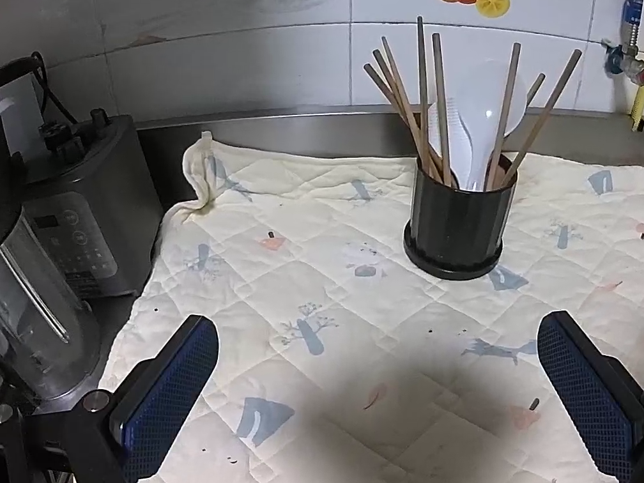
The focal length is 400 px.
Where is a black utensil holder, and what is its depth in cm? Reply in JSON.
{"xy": [455, 229], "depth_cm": 37.3}
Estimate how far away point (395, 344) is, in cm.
33.7
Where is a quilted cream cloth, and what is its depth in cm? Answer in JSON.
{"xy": [380, 428], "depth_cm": 27.0}
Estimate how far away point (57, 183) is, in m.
0.276
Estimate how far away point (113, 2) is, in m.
0.366
